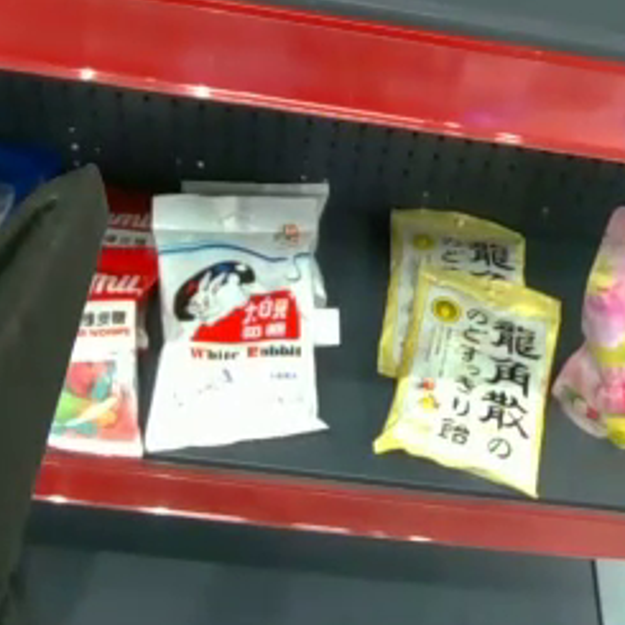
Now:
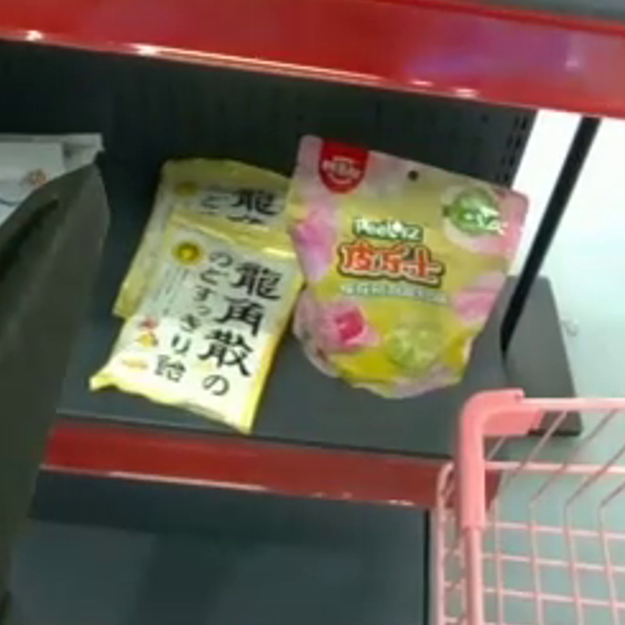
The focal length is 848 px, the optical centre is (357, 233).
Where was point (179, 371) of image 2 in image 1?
[464, 434]
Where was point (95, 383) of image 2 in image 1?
[380, 447]
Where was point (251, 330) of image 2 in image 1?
[521, 391]
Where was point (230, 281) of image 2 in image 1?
[491, 340]
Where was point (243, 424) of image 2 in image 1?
[530, 488]
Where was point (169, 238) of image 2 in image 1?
[424, 295]
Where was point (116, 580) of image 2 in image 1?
out of view
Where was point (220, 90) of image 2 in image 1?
[461, 144]
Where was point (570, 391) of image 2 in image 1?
out of view
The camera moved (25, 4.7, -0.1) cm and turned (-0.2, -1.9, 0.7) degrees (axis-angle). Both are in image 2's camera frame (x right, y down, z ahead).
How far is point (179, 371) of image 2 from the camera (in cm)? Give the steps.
Same point in image 1: (464, 434)
Lens distortion: small
Corrected for the turn = (464, 434) rotated by (0.2, 1.9, -0.7) degrees = (495, 430)
Disparity in x = 495 - 179 = 316 px
Pixels from centre = 495 - 357 = 138 px
Depth = (focal length * move right - pixels from centre * move ahead) / disparity = (848 * 25 - 138 * (-0.1)) / 316 = (21200 - (-13.8)) / 316 = 21213.8 / 316 = 67.1 cm
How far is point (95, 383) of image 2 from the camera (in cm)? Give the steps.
Same point in image 1: (380, 447)
Lens distortion: small
Corrected for the turn = (380, 447) rotated by (0.2, 1.9, -0.7) degrees = (411, 444)
Disparity in x = 411 - 95 = 316 px
Pixels from centre = 411 - 357 = 54 px
Depth = (focal length * move right - pixels from centre * move ahead) / disparity = (848 * 25 - 54 * (-0.1)) / 316 = (21200 - (-5.4)) / 316 = 21205.4 / 316 = 67.1 cm
